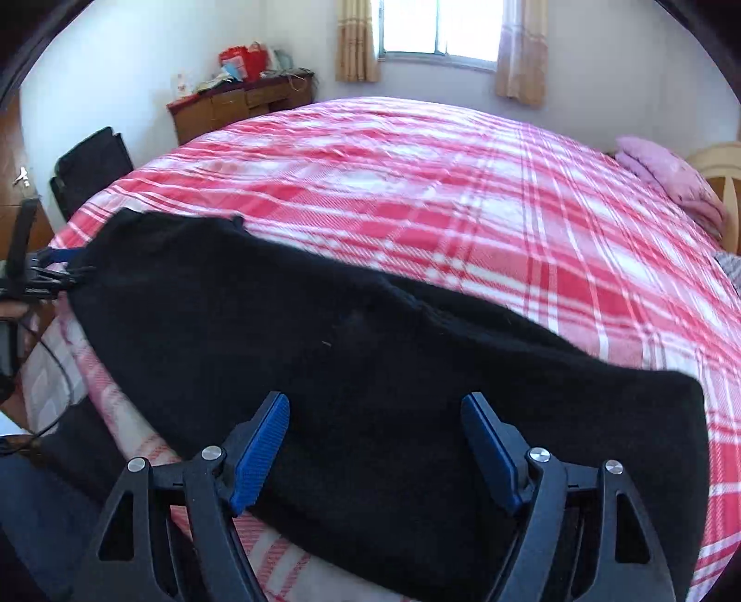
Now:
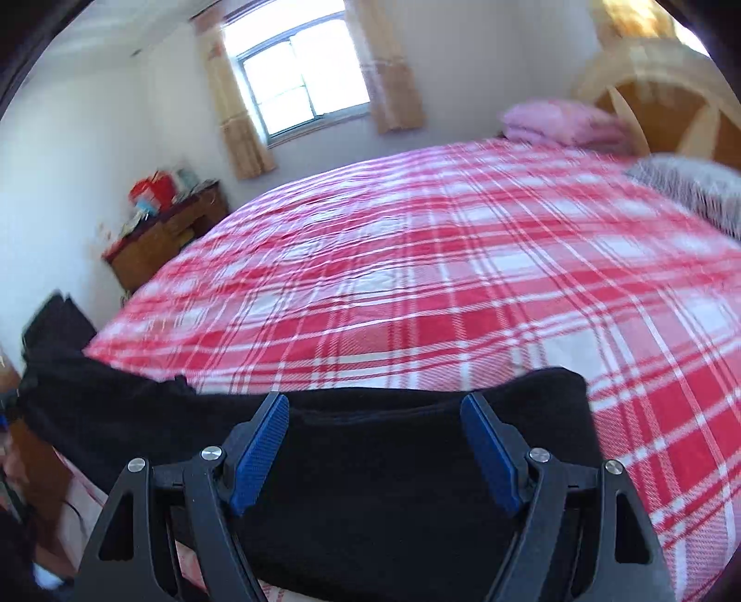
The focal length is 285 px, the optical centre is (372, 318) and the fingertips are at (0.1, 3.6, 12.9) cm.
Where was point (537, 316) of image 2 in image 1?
[658, 325]
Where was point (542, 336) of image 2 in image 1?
[664, 345]
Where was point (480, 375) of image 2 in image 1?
[616, 353]
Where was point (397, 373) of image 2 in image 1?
[534, 310]
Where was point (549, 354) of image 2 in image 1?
[669, 363]
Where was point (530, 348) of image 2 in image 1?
[656, 351]
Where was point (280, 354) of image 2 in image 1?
[385, 233]
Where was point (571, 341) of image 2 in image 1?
[684, 363]
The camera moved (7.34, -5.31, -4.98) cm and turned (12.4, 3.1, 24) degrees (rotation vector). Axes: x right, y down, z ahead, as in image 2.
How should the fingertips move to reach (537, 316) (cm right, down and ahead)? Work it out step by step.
Match in image 1: (658, 325)
Lens distortion: too large to triangulate
Depth by eye ~ 20.5 cm
Right of the camera ~ 13.5 cm
Down from the camera ~ -0.1 cm
Offset = (right, down, depth) - fingertips = (13.5, -0.1, 20.5) - (0.1, 3.6, 12.9) = (13.4, -3.7, 7.6) cm
Between the fingers? no
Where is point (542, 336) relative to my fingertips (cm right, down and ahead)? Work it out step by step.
Match in image 1: (664, 345)
Lens distortion: too large to triangulate
Depth by eye ~ 18.4 cm
Right of the camera ~ 12.6 cm
Down from the camera ~ 1.4 cm
Offset = (right, down, depth) - fingertips = (12.6, 1.4, 18.4) - (0.1, 3.6, 12.9) = (12.5, -2.2, 5.5) cm
Between the fingers? no
